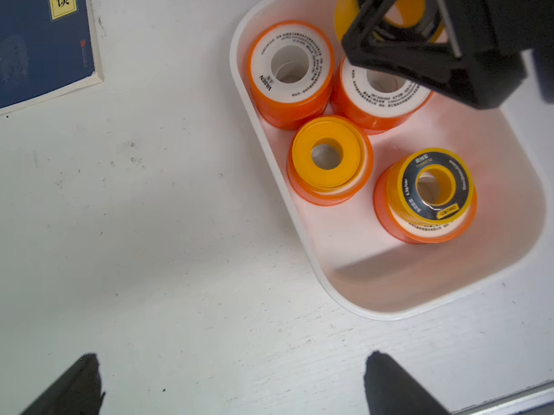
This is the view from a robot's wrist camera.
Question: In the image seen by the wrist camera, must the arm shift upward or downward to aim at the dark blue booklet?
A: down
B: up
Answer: B

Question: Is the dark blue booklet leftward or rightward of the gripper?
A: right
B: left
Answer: B

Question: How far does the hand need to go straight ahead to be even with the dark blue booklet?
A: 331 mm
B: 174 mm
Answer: A

